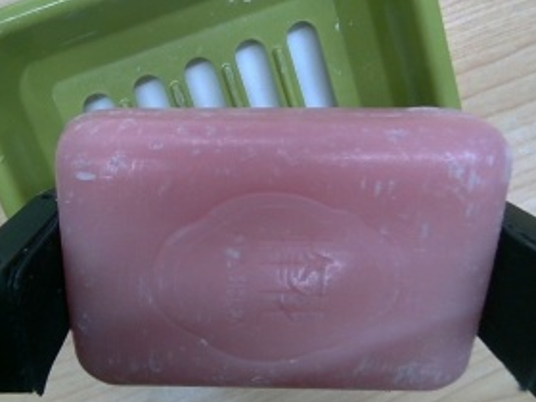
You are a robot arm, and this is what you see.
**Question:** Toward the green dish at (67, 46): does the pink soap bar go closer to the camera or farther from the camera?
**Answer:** farther

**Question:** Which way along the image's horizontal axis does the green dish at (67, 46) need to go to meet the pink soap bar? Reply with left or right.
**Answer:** right

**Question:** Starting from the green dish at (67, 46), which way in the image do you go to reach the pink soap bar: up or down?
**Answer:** down

